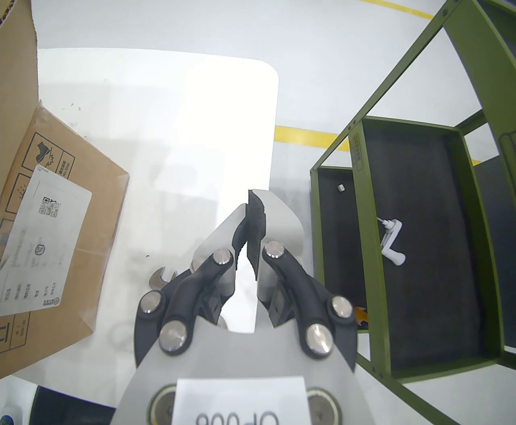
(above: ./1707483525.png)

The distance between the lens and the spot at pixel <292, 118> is 107.4 centimetres.
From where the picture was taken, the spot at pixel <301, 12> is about 132.3 centimetres away.
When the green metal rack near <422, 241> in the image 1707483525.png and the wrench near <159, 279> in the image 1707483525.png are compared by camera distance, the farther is the green metal rack.
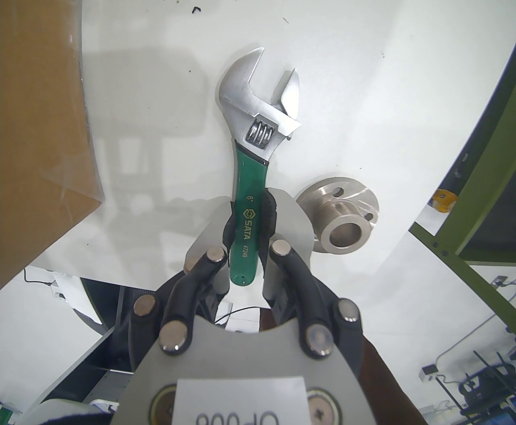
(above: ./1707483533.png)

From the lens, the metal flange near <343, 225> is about 11.7 centimetres away.
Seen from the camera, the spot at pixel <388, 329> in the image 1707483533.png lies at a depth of 124.6 centimetres.
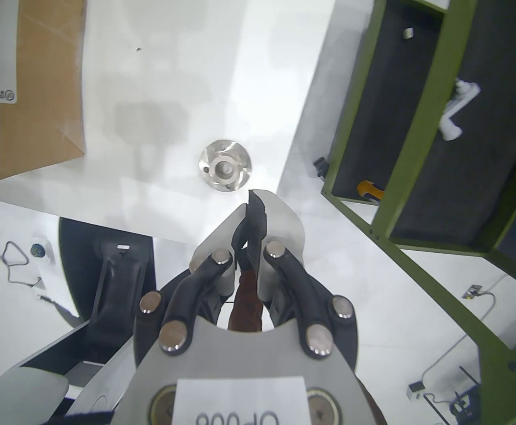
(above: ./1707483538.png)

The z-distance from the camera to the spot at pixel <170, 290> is 7.7 centimetres.
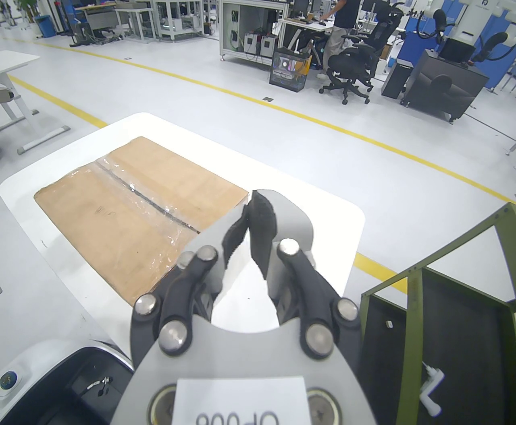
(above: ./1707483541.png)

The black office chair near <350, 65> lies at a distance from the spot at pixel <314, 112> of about 84.8 centimetres.
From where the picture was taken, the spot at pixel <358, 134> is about 205.0 centimetres away.
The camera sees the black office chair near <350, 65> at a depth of 236.0 centimetres.
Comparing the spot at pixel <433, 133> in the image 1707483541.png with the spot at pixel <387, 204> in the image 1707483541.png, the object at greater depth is the spot at pixel <433, 133> in the image 1707483541.png.
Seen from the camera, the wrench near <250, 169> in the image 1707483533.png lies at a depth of 11.0 centimetres.
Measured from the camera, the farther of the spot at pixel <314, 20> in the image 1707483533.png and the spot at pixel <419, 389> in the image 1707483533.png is the spot at pixel <419, 389> in the image 1707483533.png.
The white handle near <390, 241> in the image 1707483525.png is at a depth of 46.3 centimetres.
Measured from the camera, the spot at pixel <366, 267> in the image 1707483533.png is 15.6 centimetres away.
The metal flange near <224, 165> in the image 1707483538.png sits 19.8 centimetres from the camera.
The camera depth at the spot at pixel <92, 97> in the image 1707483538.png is 18.8 centimetres.
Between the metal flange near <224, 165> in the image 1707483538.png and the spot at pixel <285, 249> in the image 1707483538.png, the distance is 13.6 centimetres.
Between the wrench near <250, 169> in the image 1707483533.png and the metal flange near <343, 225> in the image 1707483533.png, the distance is 6.6 centimetres.
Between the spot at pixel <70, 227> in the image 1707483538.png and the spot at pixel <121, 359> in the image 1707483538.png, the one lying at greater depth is the spot at pixel <70, 227> in the image 1707483538.png.
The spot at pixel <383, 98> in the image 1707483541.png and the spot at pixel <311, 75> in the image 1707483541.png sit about 118.2 centimetres from each other.
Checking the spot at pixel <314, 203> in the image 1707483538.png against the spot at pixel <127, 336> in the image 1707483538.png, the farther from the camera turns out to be the spot at pixel <314, 203> in the image 1707483538.png.
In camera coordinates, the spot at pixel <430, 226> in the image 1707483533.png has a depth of 83.7 centimetres.
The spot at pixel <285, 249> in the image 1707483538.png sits 8.4 centimetres from the camera.
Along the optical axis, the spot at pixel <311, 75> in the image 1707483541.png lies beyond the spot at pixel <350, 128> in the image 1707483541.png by 100.9 centimetres.
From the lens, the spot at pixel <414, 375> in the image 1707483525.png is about 36.6 centimetres away.
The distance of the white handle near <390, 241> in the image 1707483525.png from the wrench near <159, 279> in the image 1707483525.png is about 51.5 centimetres.
